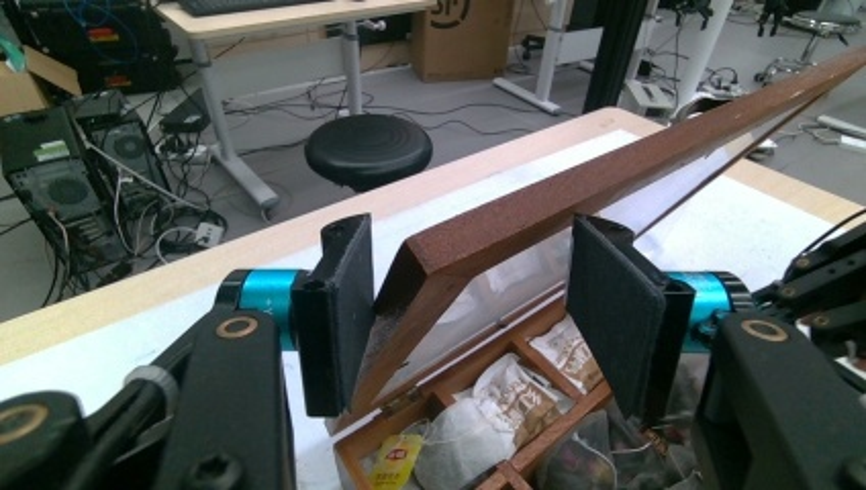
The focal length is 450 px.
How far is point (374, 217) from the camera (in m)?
0.49
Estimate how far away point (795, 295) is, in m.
0.28
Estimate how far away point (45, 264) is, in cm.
138.9
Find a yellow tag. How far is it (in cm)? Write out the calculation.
Position in the image: (401, 446)
Opposite edges: (378, 453), (412, 467)
Size in pixels = sqrt((412 - 378)^2 + (467 - 453)^2) = 37 px
Real size ≈ 2.0 cm
Depth = focal length * real size / size in pixels = 450 * 2.0 / 37 = 24.3 cm
